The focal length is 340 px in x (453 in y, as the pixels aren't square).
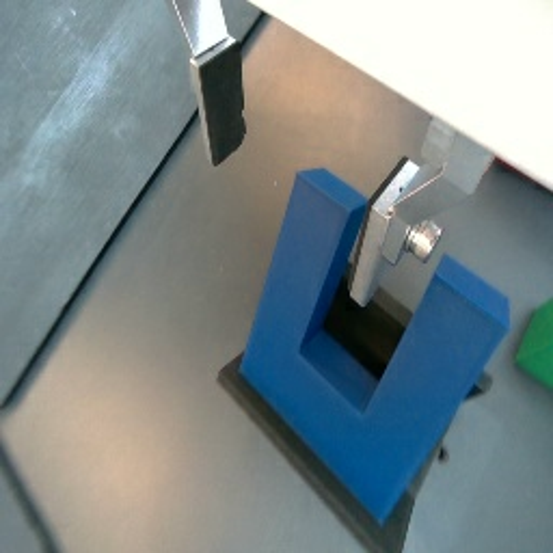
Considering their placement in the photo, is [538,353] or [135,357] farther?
[135,357]

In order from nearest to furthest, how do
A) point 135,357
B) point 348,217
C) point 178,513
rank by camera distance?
point 348,217 < point 178,513 < point 135,357

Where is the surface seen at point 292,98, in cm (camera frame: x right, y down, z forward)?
(1.9, -11.6, 29.1)

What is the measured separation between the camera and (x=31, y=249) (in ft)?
0.866

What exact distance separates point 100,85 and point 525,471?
0.356 metres

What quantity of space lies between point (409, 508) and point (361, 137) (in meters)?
0.198

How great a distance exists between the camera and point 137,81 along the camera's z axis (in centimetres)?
28.2

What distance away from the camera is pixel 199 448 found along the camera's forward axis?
232 millimetres

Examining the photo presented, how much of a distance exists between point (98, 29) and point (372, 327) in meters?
0.271

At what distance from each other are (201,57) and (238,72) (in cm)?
1.8

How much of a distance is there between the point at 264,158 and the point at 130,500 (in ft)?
0.714

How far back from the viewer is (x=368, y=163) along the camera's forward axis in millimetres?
260

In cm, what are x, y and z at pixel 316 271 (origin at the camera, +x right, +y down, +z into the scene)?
(2.3, -0.2, 16.5)

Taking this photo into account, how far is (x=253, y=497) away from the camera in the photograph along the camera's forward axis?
8.51 inches

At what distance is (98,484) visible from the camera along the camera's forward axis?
24.1 cm

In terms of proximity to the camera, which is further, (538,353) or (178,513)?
(178,513)

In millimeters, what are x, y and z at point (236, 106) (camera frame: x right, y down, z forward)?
(-16, -59, 157)

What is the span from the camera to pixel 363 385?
0.600 ft

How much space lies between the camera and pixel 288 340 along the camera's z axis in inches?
7.19

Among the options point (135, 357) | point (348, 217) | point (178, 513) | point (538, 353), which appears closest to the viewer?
point (348, 217)

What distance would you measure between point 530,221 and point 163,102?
0.289 meters

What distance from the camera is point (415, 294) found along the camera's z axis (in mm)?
227

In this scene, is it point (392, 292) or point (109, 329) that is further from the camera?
point (109, 329)
